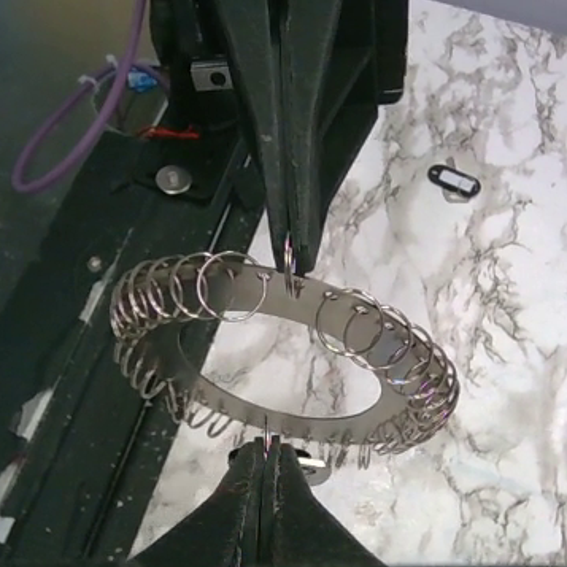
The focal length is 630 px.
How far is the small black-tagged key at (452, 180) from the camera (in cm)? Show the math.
True span ≈ 4.7 cm
Edges: (429, 170), (476, 191)
Span in pixels = √((476 − 429)² + (191 − 170)²) = 51 px
Depth = focal length × true span / span in pixels = 630 × 4.7 / 51 = 58.1 cm
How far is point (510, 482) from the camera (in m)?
0.440
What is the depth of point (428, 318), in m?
0.492
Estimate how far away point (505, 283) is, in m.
0.514
